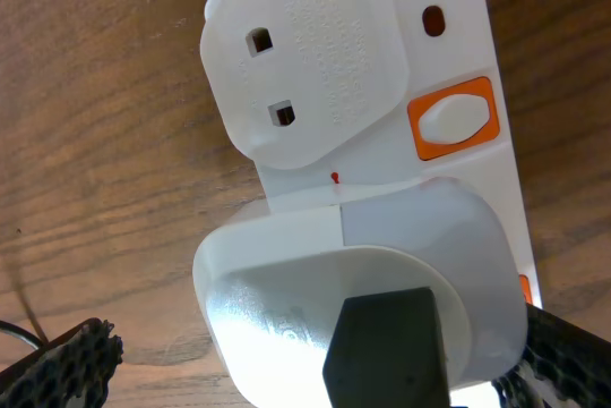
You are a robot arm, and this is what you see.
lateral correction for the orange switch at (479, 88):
Right
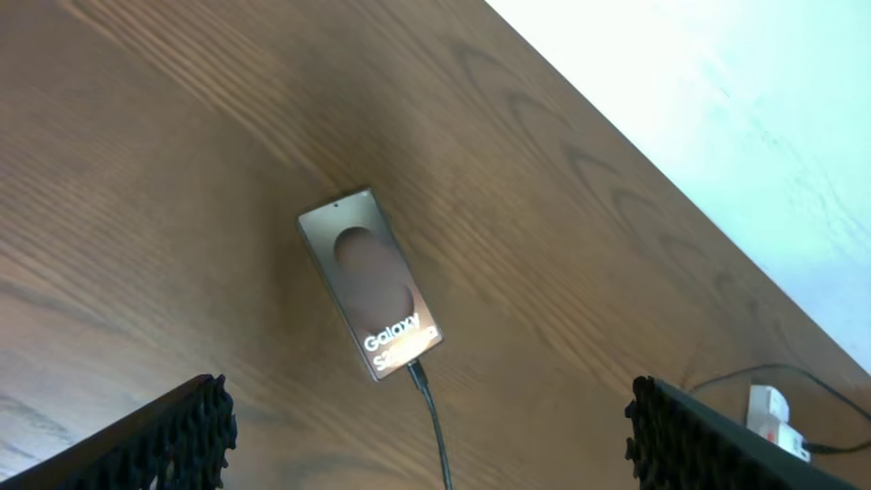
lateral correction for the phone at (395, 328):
Left
